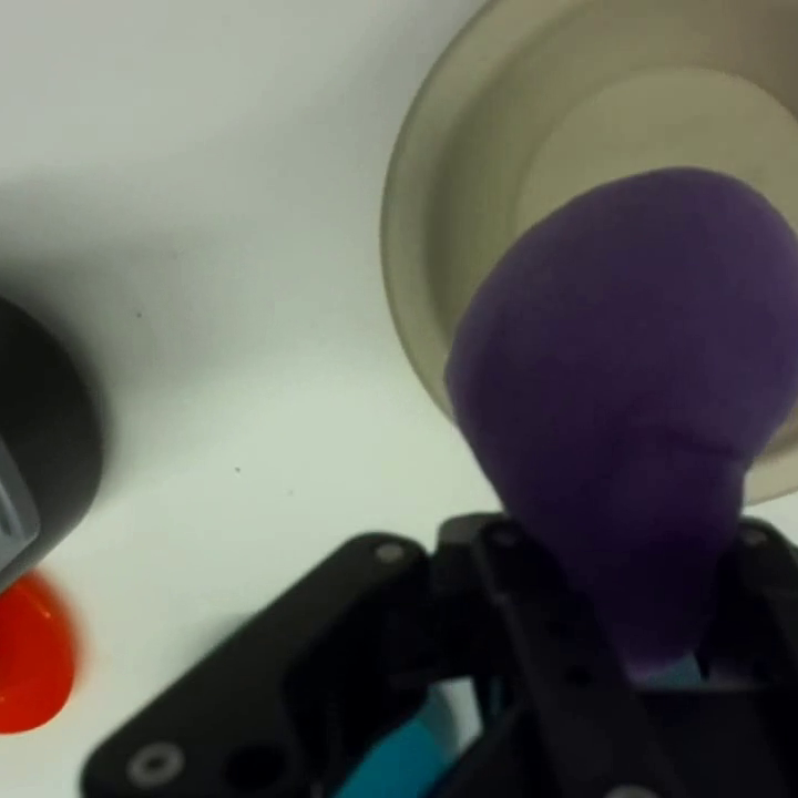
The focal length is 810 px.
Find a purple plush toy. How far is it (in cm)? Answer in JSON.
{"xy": [631, 353], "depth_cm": 12.0}
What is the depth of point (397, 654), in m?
0.119
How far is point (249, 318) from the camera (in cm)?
27.6
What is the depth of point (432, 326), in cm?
24.1
